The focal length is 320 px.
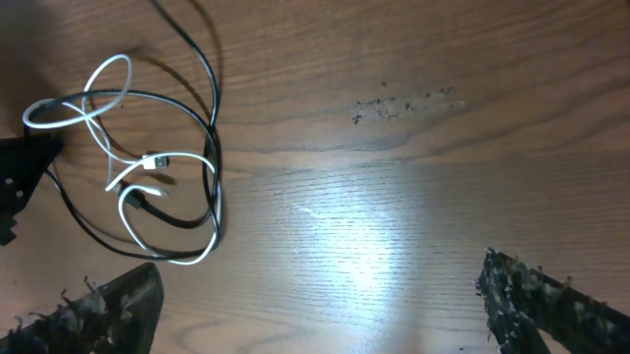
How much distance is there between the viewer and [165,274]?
0.380 meters

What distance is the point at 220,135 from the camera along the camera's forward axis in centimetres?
29.0

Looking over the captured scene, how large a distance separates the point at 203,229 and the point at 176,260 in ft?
0.203

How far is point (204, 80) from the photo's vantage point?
0.276 metres

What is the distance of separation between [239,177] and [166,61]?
12.0cm

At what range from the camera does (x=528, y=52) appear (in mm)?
204

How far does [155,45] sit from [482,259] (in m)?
0.333

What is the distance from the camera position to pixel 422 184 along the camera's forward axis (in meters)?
0.254

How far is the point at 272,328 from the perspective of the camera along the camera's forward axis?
1.184 feet

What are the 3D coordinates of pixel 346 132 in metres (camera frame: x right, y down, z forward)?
(0.028, -0.035, 0.257)

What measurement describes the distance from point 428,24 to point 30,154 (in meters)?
0.384

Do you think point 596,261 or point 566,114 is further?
point 596,261

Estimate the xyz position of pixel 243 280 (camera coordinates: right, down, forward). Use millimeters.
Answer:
(-74, 114, 347)

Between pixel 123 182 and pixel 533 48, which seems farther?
pixel 123 182

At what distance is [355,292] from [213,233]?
0.516 feet

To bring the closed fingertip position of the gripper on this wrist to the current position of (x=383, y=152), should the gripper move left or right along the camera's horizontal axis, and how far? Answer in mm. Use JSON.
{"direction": "right", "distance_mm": 57}

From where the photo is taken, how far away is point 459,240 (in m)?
0.262

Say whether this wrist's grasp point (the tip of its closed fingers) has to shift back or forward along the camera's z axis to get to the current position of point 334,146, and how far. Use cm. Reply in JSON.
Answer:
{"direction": "forward", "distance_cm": 16.9}

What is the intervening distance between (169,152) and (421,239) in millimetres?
247

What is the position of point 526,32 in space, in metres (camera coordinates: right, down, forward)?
(0.136, -0.091, 0.201)

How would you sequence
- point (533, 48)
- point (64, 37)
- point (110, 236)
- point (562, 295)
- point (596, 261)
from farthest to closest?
point (110, 236), point (64, 37), point (596, 261), point (533, 48), point (562, 295)

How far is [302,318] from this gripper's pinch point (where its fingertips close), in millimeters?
274

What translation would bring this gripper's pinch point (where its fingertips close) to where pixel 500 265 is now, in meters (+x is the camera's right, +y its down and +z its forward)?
(0.053, -0.010, -0.006)

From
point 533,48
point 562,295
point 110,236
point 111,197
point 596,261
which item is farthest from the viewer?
point 110,236

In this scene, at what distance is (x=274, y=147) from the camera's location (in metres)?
0.279

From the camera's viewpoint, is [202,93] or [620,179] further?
[202,93]

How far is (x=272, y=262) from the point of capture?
32.6cm
